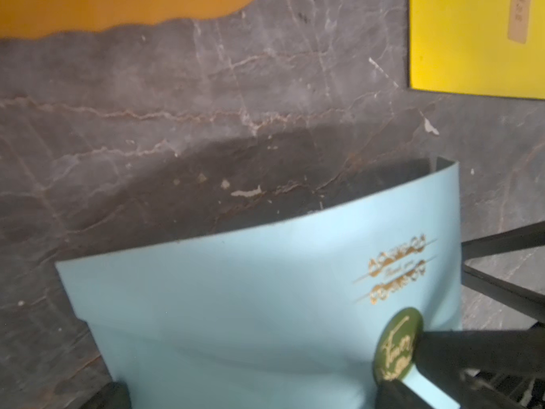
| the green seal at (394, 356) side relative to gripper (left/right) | right |
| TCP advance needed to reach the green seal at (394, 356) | 0.010 m |
